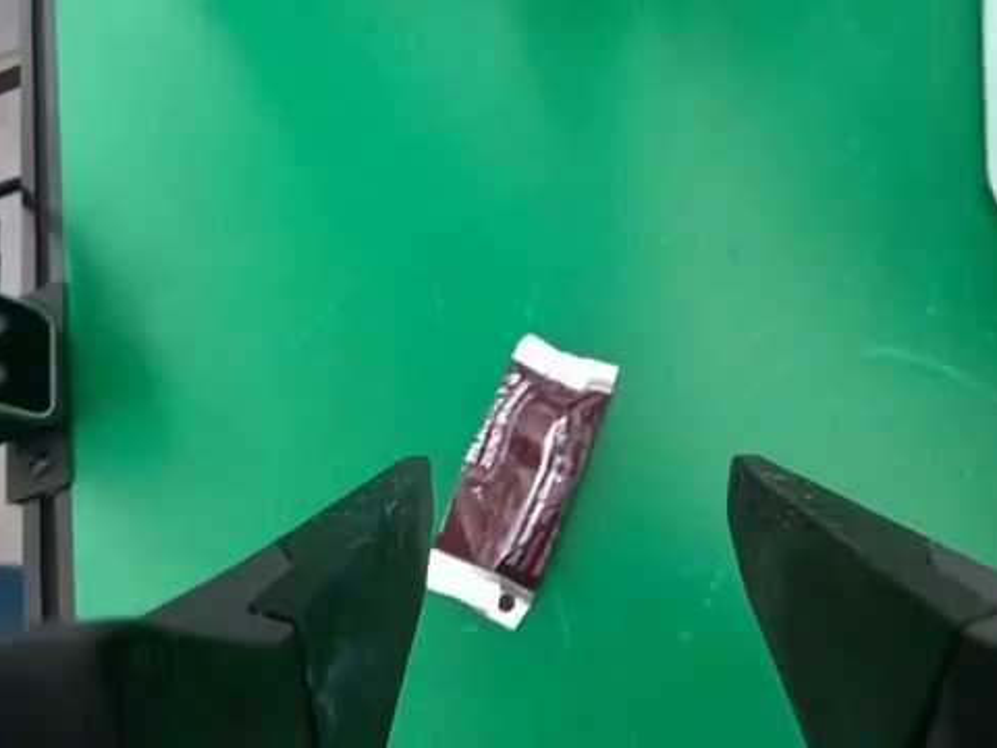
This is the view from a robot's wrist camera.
Before I do anything, I need to know how wide the dark candy bar @ column 526, row 478 is.
32 millimetres
So how long's the dark candy bar @ column 526, row 478?
75 millimetres
So how far away from us is the dark candy bar @ column 526, row 478 in this picture?
187 millimetres
